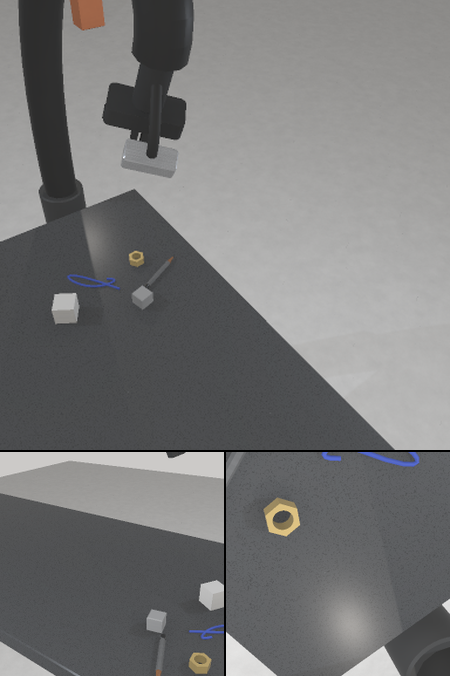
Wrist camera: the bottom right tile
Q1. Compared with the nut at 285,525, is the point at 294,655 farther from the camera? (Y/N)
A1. Y.

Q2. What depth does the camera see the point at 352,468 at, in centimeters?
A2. Maybe 34.5 centimeters.

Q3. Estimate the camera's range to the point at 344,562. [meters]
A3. Estimated at 0.390 meters.

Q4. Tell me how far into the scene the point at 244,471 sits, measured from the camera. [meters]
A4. I'd say 0.322 meters.

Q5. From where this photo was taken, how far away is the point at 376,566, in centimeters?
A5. It's roughly 40.2 centimeters from the lens.

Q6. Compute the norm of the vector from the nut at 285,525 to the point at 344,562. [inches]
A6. They're about 2.9 inches apart.

